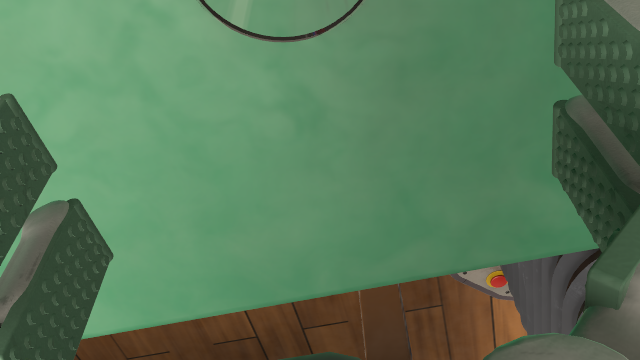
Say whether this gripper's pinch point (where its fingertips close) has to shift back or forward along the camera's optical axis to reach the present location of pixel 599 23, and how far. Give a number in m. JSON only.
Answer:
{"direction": "back", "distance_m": 0.038}

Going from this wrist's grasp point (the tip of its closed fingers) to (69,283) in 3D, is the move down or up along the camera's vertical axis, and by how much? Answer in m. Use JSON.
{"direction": "down", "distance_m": 0.034}

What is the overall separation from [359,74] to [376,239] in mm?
121

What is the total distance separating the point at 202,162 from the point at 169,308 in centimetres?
13.3

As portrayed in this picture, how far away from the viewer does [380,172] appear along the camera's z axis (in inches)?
14.05

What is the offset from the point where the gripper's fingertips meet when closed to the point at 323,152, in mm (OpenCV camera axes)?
(7, -5, 211)

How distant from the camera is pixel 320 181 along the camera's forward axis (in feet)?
1.181

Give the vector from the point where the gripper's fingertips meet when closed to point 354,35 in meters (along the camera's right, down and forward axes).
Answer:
(0.022, -0.063, 0.168)

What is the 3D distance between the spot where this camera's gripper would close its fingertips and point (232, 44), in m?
0.183

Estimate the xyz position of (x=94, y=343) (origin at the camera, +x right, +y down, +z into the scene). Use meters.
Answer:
(-0.631, 0.458, 1.673)

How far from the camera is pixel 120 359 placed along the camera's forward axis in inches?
67.74

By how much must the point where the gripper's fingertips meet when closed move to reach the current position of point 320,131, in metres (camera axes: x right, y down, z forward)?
(0.005, -0.017, 0.202)

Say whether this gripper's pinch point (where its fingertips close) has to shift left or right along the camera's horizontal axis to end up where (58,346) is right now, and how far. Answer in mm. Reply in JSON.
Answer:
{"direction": "left", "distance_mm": 51}

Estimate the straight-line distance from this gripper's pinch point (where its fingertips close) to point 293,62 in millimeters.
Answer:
183

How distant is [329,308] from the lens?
5.284 ft

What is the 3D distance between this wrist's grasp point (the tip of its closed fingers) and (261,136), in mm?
206

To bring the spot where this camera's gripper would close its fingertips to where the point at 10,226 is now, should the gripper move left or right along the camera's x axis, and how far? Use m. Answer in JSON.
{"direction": "left", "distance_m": 0.057}

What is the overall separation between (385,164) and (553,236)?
0.427ft

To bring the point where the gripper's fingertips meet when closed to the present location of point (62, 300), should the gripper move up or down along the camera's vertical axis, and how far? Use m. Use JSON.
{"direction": "down", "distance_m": 0.037}

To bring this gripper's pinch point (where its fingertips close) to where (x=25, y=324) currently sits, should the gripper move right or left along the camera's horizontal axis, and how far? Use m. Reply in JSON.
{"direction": "left", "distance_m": 0.053}
